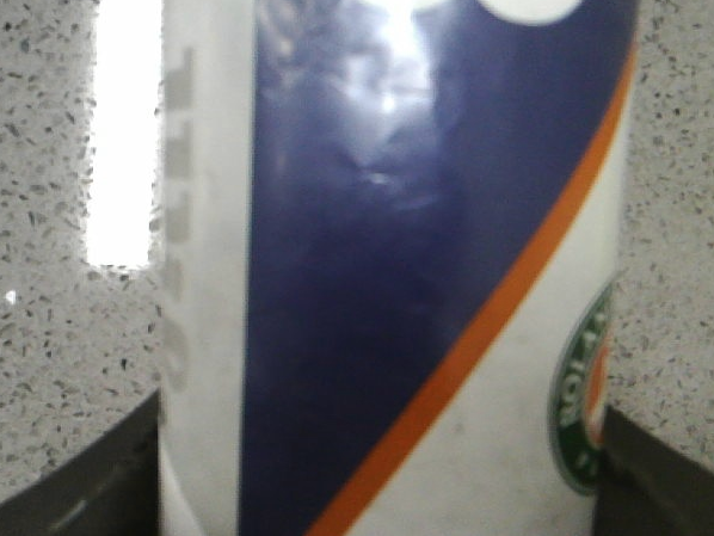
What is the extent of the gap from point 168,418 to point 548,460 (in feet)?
0.16

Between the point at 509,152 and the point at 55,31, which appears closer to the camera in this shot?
the point at 509,152

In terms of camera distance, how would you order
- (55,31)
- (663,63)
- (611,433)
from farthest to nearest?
(663,63)
(55,31)
(611,433)

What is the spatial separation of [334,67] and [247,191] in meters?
0.02

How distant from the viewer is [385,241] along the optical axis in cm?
7.0

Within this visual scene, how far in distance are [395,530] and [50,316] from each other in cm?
10.1

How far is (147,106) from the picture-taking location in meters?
0.14

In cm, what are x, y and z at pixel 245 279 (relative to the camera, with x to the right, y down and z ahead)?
(-1.3, 0.1, 7.0)

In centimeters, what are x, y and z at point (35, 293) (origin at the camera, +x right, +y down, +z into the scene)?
(-7.4, 0.6, 13.6)

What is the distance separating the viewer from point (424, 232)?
7.0cm

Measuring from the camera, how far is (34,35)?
129 millimetres

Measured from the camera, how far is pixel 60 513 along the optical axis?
0.07 metres

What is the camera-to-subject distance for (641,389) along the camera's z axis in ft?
0.54

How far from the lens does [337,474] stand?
7.2 cm

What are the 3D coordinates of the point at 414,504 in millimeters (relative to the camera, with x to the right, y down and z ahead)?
(7, 29, 73)

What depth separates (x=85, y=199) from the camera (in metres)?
0.14

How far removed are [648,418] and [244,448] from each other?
13.5cm

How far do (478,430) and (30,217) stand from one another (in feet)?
0.37

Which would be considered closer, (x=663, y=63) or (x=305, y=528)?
(x=305, y=528)

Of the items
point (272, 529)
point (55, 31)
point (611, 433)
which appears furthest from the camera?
point (55, 31)

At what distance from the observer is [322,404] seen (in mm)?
72

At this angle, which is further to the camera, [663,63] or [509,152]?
[663,63]

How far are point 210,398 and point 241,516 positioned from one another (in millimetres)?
14
